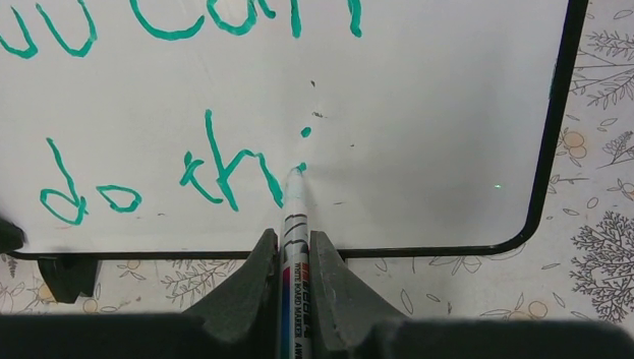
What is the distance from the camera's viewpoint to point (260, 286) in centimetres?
9.5

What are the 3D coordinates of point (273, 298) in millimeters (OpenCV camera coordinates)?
(-11, 29, 106)

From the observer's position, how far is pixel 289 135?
0.614ft

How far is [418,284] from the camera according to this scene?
0.234 meters

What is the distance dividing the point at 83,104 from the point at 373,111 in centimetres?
12.6

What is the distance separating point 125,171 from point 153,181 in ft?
0.046

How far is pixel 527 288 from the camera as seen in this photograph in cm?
22.4

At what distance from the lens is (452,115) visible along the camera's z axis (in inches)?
6.87

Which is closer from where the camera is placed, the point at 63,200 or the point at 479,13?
the point at 479,13

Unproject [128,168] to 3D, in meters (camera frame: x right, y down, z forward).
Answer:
(-0.091, -0.005, 0.207)

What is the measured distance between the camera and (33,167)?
8.45 inches

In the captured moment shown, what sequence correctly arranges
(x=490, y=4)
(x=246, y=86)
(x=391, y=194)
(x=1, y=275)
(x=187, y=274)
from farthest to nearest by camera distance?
(x=1, y=275) > (x=187, y=274) > (x=391, y=194) > (x=246, y=86) > (x=490, y=4)

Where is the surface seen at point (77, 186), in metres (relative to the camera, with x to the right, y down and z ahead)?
(-0.122, 0.004, 0.218)

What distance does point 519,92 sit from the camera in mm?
166

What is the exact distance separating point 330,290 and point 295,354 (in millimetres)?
19

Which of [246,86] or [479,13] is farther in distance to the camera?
[246,86]

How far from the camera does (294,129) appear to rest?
0.607 feet

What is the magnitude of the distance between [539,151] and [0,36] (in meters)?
0.226

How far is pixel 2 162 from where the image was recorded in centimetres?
21.5

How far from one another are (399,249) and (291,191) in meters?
0.073

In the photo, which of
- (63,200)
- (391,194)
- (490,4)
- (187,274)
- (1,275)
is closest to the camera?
(490,4)

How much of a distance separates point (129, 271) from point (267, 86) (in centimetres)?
16.2

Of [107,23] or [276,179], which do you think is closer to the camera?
[107,23]
